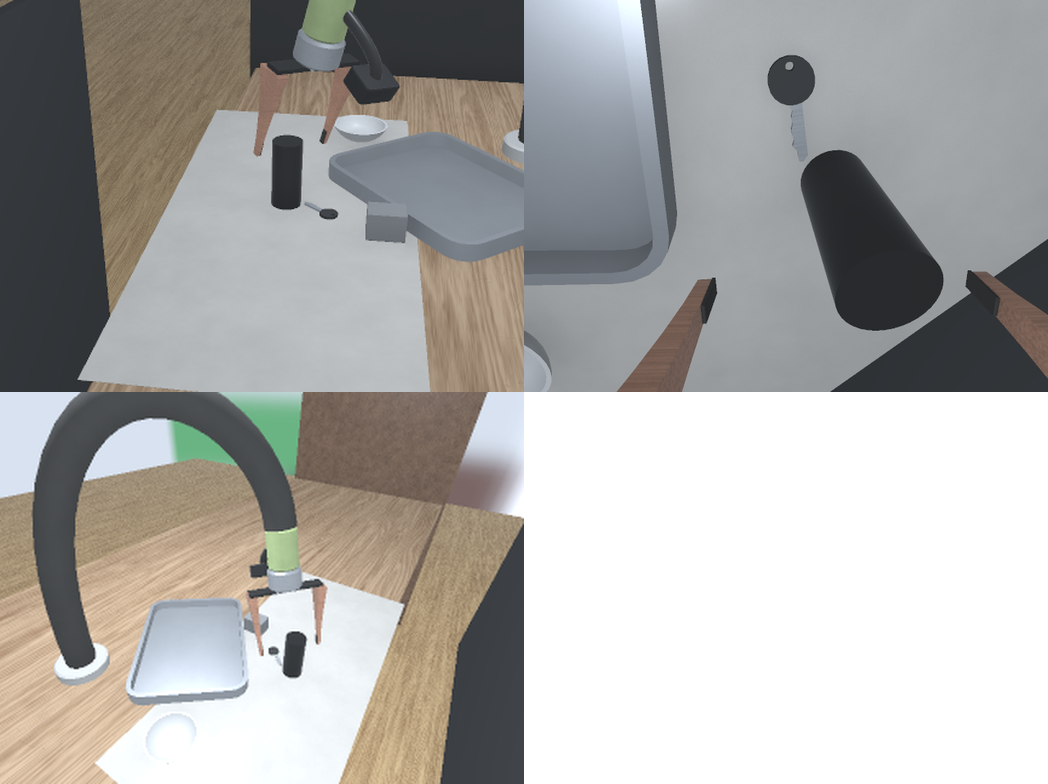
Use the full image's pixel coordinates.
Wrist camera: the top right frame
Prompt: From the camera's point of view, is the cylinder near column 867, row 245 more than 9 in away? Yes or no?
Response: no

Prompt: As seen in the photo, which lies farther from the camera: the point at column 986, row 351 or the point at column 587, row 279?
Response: Looks like the point at column 986, row 351.

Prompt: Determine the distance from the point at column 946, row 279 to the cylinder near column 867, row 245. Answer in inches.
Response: Just about 6.2 in.

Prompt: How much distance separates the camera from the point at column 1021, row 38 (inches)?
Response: 6.2 in or so.

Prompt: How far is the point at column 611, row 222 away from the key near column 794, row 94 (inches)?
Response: Close to 4.7 in.

